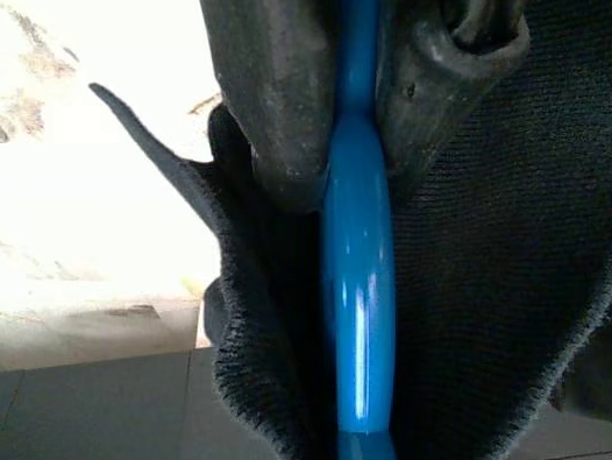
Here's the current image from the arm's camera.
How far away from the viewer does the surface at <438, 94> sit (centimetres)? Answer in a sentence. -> Along the camera's viewing axis, the surface at <438, 94> is 6.0 centimetres out.
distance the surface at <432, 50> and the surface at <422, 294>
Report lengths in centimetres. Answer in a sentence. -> As the crow flies, the surface at <432, 50> to the surface at <422, 294> is 5.5 centimetres.
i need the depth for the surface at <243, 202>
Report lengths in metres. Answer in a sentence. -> The estimated depth of the surface at <243, 202> from the camera is 0.088 metres.
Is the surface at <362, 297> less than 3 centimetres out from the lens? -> No
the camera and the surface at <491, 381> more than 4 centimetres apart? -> Yes
